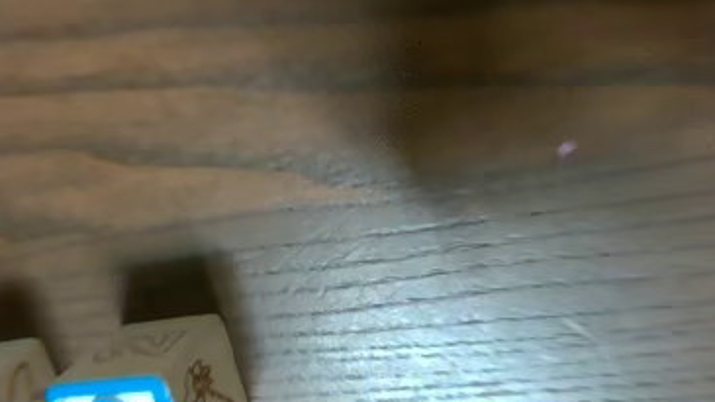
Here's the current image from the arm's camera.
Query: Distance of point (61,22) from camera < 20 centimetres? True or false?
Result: true
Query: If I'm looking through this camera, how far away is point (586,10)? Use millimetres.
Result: 120 millimetres
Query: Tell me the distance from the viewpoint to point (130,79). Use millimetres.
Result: 141 millimetres
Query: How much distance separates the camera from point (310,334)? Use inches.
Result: 6 inches
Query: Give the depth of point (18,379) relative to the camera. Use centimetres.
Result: 15 centimetres
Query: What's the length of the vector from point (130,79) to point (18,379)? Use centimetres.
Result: 8 centimetres
